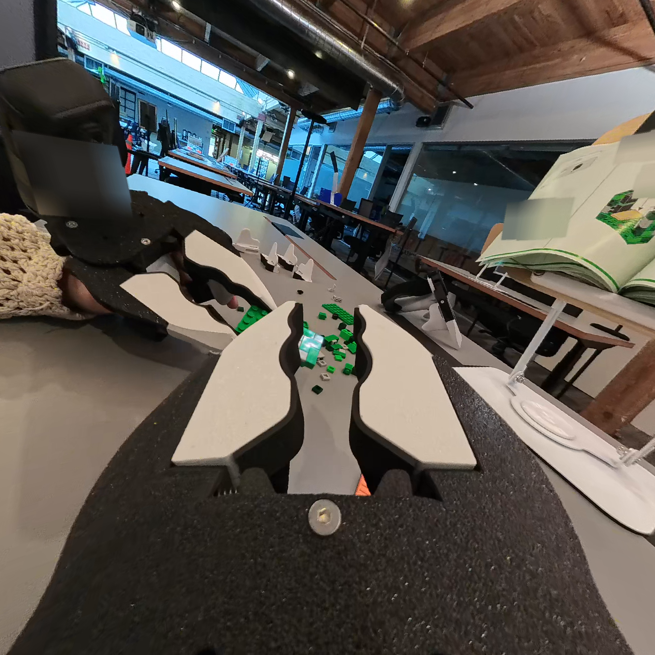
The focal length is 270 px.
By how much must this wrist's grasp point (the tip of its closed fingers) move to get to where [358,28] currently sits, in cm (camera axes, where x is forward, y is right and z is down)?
(392.3, 45.7, -441.5)

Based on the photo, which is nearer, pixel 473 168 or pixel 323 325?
pixel 323 325

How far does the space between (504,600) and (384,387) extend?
0.05 meters

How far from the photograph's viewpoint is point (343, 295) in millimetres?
559

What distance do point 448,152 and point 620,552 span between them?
603.2cm

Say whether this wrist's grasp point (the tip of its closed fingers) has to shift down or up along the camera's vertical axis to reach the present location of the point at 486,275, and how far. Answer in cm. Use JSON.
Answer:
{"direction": "up", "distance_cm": 44.9}

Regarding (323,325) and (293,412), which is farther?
(323,325)

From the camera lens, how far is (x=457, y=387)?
0.08 metres

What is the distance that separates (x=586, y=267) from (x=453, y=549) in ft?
1.14

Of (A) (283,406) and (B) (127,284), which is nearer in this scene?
(A) (283,406)

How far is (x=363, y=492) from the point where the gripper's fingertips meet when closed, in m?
0.12

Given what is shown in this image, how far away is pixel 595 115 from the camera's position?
306.0 centimetres

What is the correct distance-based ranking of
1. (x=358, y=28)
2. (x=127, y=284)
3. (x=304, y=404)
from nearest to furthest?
1. (x=127, y=284)
2. (x=304, y=404)
3. (x=358, y=28)

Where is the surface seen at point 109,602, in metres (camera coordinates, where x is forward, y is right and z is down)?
(0.040, -0.032, 0.040)

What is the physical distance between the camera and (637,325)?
0.899ft

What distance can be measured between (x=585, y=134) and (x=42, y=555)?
4.87 meters

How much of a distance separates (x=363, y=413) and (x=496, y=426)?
0.111 feet

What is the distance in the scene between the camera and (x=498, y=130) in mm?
4020

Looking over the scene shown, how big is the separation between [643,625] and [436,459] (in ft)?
0.80

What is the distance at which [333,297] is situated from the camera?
1.673 feet

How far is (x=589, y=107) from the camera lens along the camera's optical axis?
122.36 inches

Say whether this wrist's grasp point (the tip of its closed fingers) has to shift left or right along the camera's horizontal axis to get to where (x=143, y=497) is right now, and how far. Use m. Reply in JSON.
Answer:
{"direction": "left", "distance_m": 0.037}

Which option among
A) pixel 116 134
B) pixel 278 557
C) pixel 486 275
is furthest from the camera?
pixel 486 275

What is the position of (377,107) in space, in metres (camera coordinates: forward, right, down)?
(4.711, 0.857, -3.775)

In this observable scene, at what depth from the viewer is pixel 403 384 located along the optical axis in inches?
3.24

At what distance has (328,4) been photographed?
3.63 m

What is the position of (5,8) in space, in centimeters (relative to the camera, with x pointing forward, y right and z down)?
(41.1, -48.0, -47.7)
